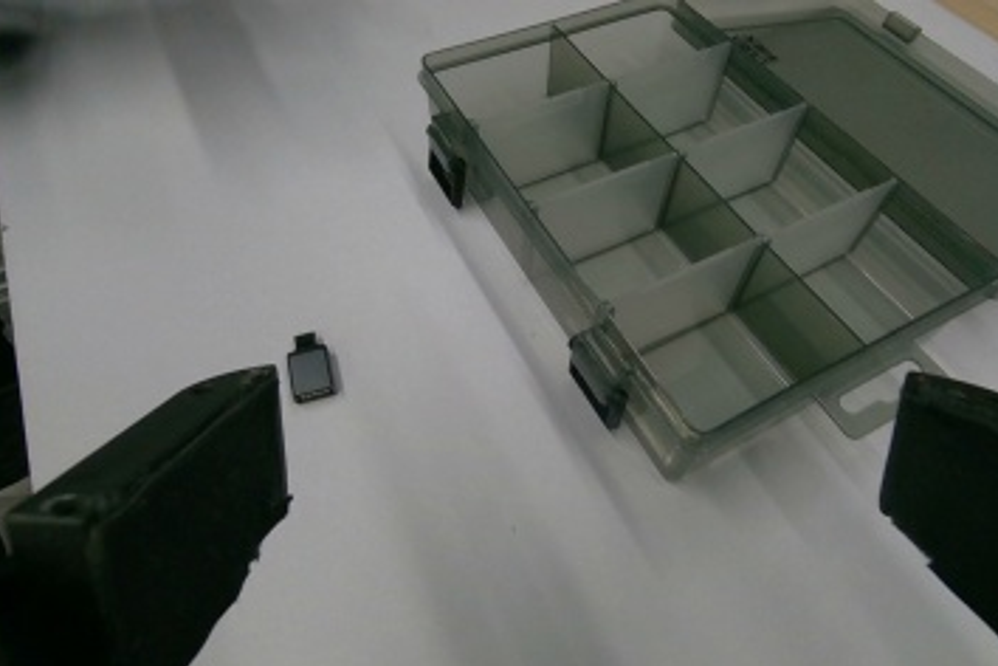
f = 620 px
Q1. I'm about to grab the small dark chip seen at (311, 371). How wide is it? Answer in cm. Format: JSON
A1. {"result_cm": 1.6}

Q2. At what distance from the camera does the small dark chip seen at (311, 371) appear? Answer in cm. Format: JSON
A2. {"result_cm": 21.6}

